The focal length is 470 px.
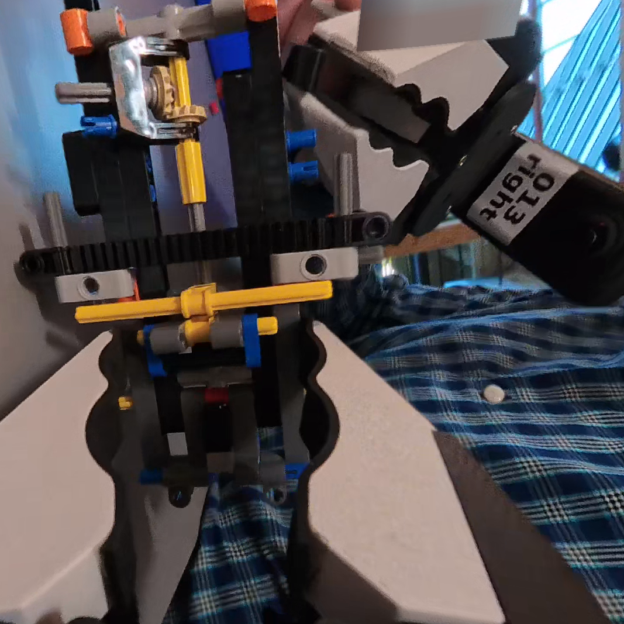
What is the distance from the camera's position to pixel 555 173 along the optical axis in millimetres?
249

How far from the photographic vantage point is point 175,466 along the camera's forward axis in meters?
0.138

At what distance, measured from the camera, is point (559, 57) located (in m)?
5.809

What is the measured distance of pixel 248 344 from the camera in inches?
5.14

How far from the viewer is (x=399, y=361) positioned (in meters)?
0.334

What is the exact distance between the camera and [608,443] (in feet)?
0.908

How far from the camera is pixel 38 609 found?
2.00 inches

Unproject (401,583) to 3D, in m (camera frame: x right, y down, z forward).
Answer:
(0.012, 0.038, 0.064)

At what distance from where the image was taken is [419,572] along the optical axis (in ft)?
0.217

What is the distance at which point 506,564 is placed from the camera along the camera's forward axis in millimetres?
70

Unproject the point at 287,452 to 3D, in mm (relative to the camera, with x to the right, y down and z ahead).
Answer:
(-9, 45, 143)

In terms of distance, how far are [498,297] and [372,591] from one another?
0.406m

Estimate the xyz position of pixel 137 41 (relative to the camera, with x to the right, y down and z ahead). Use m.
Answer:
(-0.045, -0.065, 0.120)

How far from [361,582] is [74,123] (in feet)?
0.642
